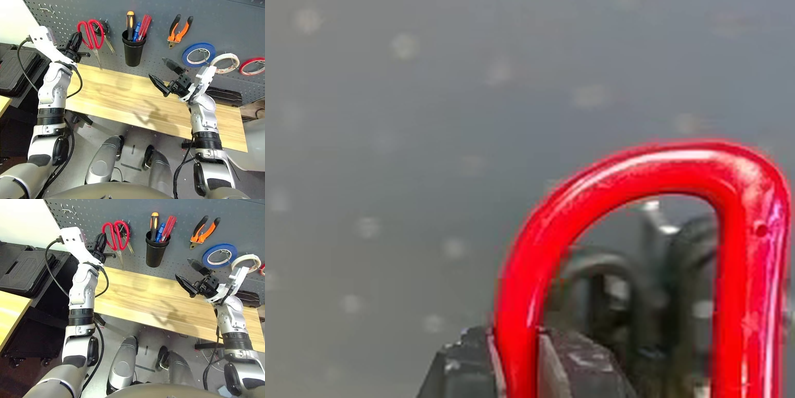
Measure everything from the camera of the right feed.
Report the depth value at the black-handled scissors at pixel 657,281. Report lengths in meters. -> 0.210
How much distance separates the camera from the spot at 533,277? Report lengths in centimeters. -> 12.0
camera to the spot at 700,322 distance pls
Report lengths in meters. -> 0.197
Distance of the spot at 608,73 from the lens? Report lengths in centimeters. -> 20.5
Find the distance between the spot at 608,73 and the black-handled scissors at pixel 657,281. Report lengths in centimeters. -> 5.3
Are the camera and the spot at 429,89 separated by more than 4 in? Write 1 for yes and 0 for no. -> 1
